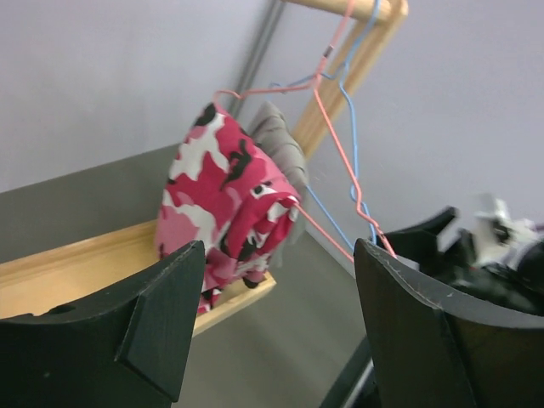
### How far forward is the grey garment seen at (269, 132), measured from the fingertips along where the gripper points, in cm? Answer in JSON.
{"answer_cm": 34.6}

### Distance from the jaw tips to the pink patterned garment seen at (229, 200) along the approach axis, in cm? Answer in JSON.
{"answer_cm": 21.0}

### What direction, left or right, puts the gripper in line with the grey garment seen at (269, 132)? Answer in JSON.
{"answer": "left"}

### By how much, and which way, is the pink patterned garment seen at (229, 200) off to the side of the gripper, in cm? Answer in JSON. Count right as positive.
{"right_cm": -6.5}

